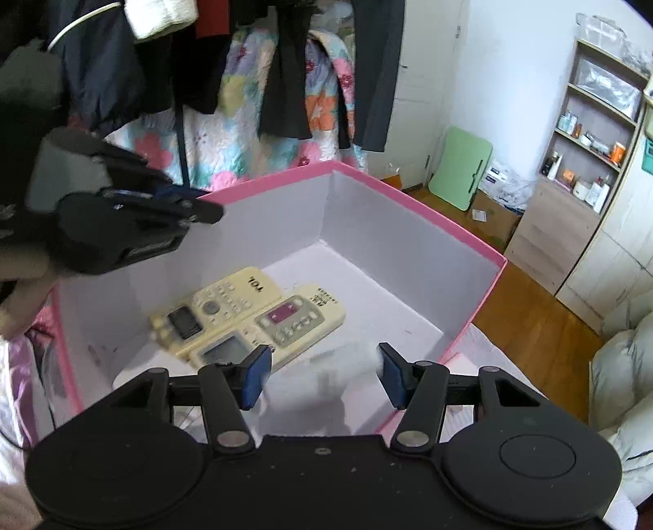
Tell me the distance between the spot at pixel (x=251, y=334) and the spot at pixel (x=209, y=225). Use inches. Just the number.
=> 3.9
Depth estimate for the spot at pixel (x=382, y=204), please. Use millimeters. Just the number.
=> 286
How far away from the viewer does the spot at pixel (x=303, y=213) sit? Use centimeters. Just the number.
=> 32.5
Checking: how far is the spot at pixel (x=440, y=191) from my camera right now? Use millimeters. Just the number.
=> 2254
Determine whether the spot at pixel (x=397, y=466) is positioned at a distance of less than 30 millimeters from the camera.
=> no
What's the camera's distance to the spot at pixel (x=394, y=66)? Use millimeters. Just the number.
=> 683
